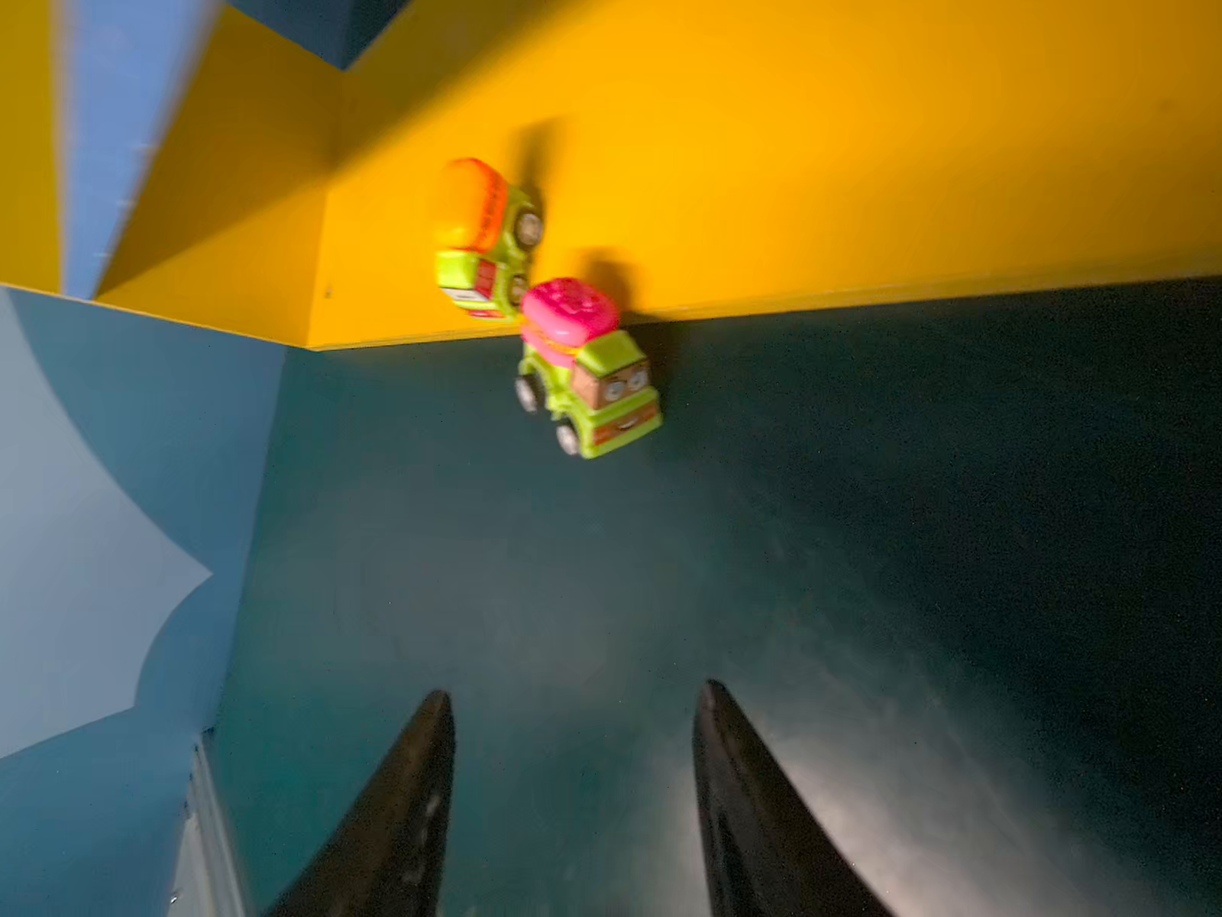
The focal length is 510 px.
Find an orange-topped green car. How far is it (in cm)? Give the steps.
Location: (487, 218)
Endpoints: (435, 238), (541, 238)
Apparent span = 541 - 435 = 106 px
True span: about 3.9 cm
Distance from the camera = focal length * true span / apparent span = 510 * 3.9 / 106 = 18.8 cm
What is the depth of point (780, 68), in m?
0.14
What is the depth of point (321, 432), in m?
0.37
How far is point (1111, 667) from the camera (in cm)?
9.0
